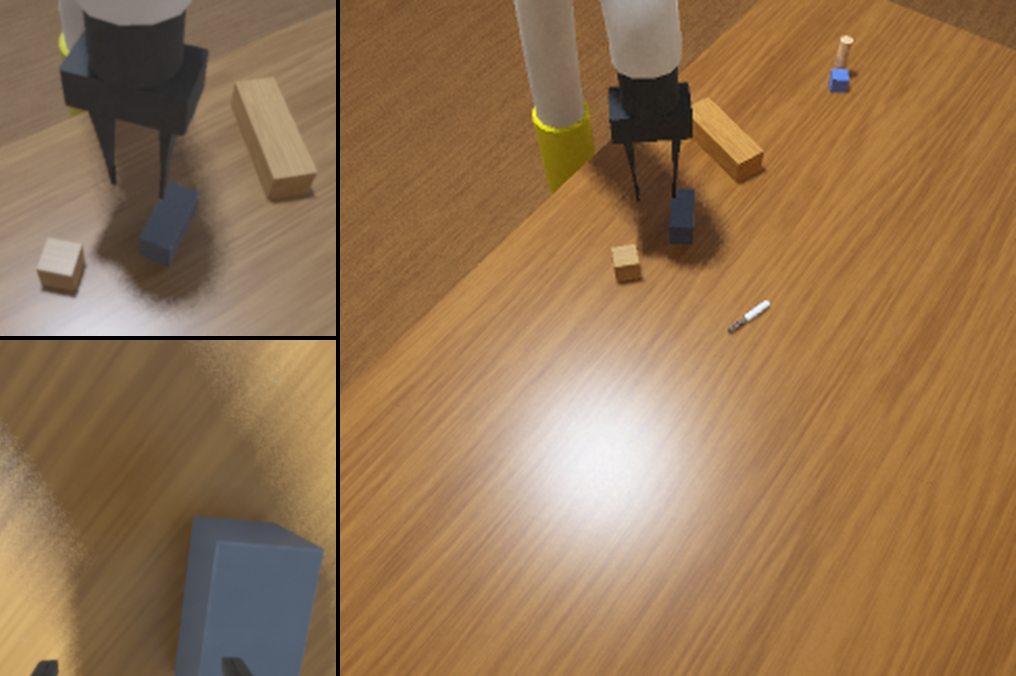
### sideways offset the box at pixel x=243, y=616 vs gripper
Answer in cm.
Right: 3.2 centimetres

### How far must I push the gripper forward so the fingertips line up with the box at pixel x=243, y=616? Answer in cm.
1.3 centimetres

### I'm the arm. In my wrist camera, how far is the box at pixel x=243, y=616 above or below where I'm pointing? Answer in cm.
Up: 0.8 centimetres

